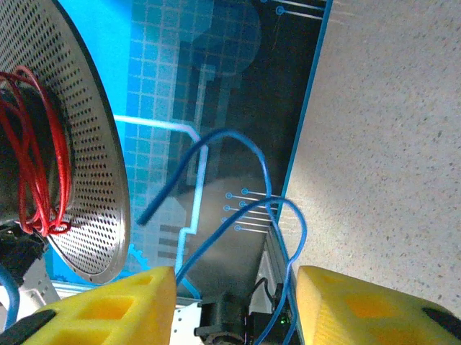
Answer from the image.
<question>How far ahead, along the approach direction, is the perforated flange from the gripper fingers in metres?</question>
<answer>About 0.091 meters</answer>
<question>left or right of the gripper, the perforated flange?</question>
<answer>Left</answer>
